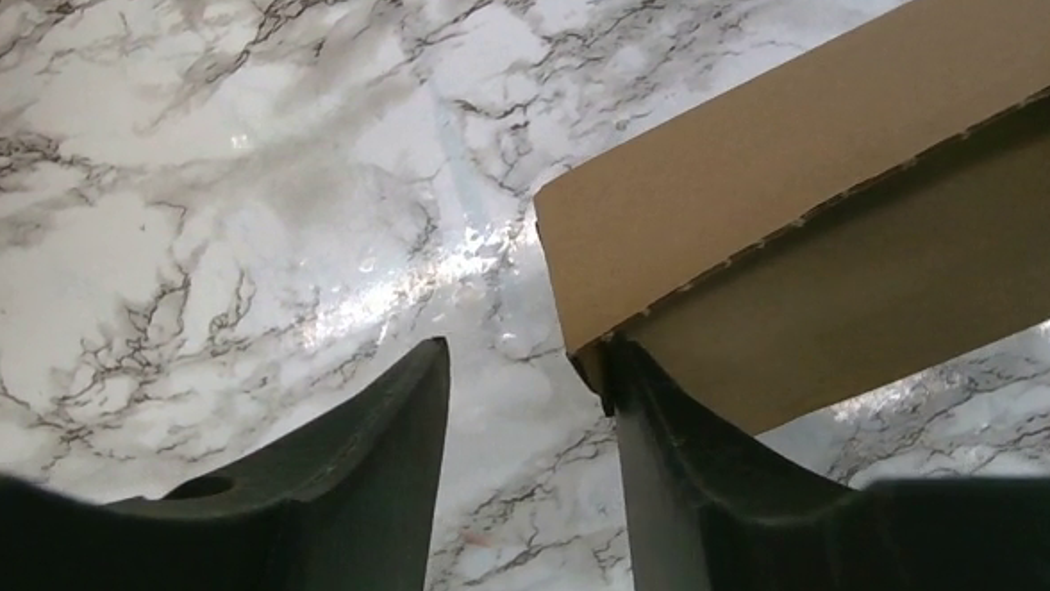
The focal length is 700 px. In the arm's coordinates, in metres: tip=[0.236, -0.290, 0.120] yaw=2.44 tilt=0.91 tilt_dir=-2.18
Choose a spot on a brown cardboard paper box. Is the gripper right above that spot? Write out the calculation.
Brown cardboard paper box: pixel (883, 272)
Spot straight below the gripper: (578, 332)
Gap right in the picture ≈ 0.075 m
Gap up in the picture ≈ 0.018 m
Picture right, in the arm's axes = (cos(yaw), sin(yaw)) = (cos(2.44), sin(2.44)) = (-0.764, 0.645)
Picture up, in the arm's axes = (-sin(yaw), cos(yaw)) = (-0.645, -0.764)
Move = gap right × picture right + gap up × picture up = 0.075 × (-0.764, 0.645) + 0.018 × (-0.645, -0.764) = (-0.069, 0.035) m
Target = tip + move = (0.236, -0.290) + (-0.069, 0.035) = (0.167, -0.255) m
Distance to move = √((-0.069)² + 0.035²) = 0.077 m
Lined up (within 0.02 m)? 0.077 ≥ 0.02, so no
